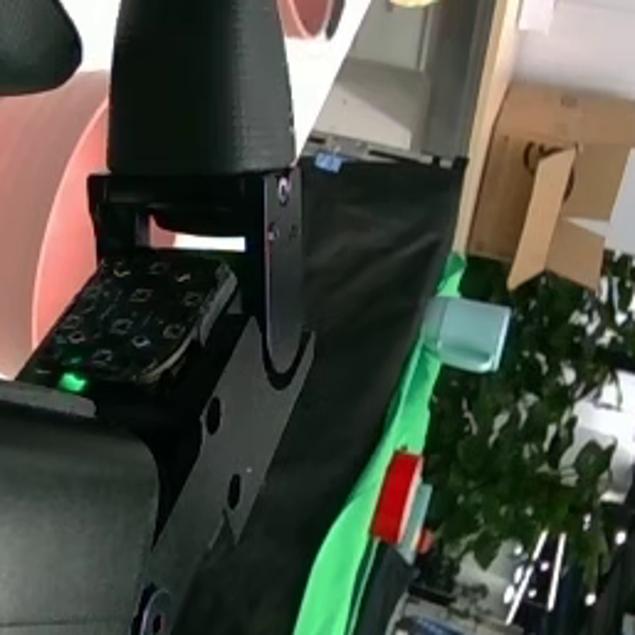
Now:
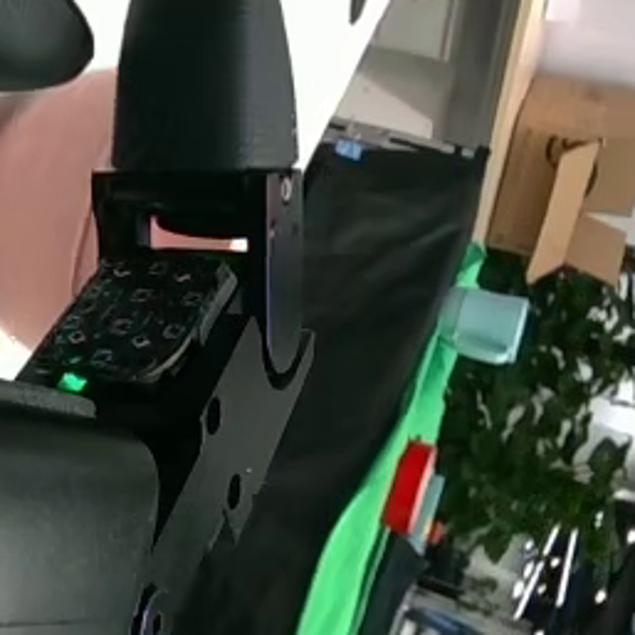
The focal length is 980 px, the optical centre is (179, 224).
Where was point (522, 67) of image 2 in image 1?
[497, 77]
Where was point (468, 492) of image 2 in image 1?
[456, 500]
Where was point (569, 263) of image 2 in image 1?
[550, 268]
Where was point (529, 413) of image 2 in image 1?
[515, 419]
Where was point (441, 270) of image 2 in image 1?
[422, 281]
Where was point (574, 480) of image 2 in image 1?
[560, 484]
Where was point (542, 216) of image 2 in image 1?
[521, 222]
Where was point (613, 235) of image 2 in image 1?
[592, 240]
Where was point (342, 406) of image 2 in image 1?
[328, 418]
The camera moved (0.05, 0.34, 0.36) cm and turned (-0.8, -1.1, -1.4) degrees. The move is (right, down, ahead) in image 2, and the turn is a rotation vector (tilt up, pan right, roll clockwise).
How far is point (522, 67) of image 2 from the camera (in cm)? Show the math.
Same point in image 1: (497, 77)
Lens distortion: small
Corrected for the turn = (497, 77) rotated by (0.8, 1.1, 1.4) degrees = (522, 70)
Parallax in y = 70 - 67 = 3 px, too small to triangulate
Depth by eye ≈ 190.1 cm
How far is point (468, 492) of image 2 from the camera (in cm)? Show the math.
Same point in image 1: (456, 500)
Lens distortion: small
Corrected for the turn = (456, 500) rotated by (0.8, 1.1, 1.4) degrees = (469, 494)
Parallax in y = 494 - 492 = 2 px, too small to triangulate
Depth by eye ≈ 391.4 cm
